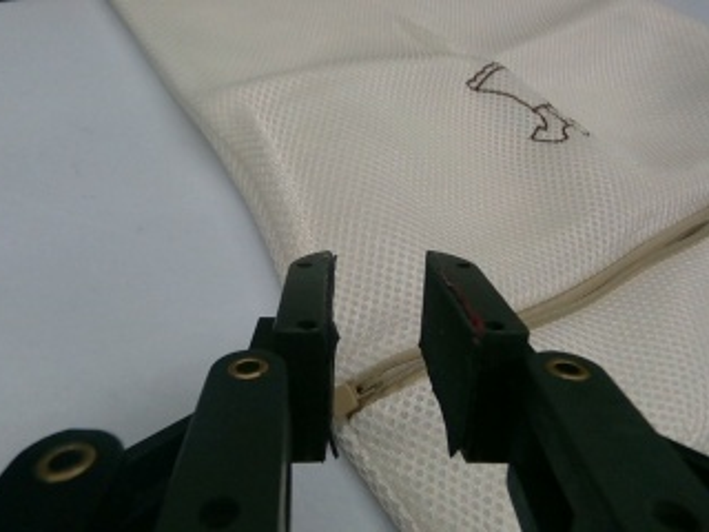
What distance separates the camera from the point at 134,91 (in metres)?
0.28

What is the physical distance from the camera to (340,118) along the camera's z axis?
258 millimetres

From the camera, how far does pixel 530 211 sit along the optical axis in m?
0.26

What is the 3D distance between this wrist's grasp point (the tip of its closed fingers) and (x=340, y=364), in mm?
78

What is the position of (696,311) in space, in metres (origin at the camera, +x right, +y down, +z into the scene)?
(0.161, 0.021, 0.232)

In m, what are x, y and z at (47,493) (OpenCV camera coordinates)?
(-0.034, 0.025, 0.051)

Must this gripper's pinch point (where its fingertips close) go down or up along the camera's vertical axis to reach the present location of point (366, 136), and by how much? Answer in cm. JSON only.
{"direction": "up", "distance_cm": 7.7}

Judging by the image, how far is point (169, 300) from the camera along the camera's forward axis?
0.20 metres

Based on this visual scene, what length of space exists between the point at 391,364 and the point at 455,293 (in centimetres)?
10.2

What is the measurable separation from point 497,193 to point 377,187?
0.07 metres

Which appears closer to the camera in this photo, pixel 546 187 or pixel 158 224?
pixel 158 224

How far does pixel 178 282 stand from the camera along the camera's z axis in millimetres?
206

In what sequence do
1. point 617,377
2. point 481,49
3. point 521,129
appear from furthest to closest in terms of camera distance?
point 481,49 → point 521,129 → point 617,377

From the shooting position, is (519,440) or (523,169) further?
(523,169)

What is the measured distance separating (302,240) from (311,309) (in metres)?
0.13

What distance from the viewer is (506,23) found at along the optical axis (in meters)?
0.39

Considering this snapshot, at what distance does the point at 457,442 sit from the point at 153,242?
0.584ft

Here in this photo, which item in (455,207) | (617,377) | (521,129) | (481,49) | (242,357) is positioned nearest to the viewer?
(242,357)

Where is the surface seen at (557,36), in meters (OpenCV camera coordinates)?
(0.153, -0.173, 0.368)

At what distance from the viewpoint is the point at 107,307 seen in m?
0.19

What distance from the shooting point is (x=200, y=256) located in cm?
21.7

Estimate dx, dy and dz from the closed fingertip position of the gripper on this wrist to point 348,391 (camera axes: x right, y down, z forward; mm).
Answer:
(-6, 37, 59)

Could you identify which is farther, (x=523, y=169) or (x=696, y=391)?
(x=523, y=169)

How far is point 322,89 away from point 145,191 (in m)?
0.11

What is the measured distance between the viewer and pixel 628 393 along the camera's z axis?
0.20 metres

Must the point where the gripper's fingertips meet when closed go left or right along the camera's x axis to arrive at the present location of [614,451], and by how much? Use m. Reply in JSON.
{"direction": "right", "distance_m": 0.026}

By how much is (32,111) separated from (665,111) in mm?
393
